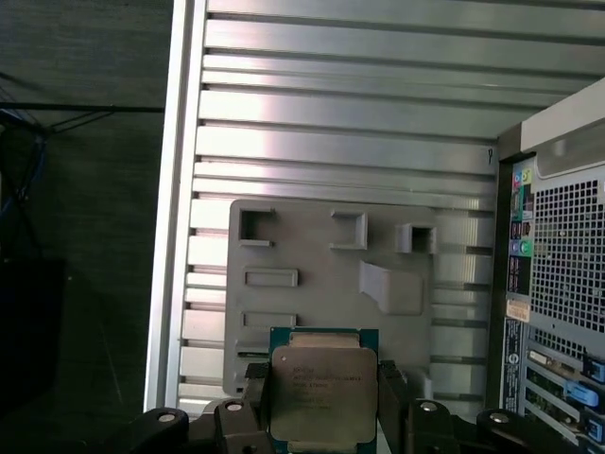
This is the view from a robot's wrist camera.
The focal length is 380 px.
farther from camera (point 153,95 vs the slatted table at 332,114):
Point 153,95.
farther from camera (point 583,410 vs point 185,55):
Point 185,55.
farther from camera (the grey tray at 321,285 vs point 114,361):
Point 114,361.
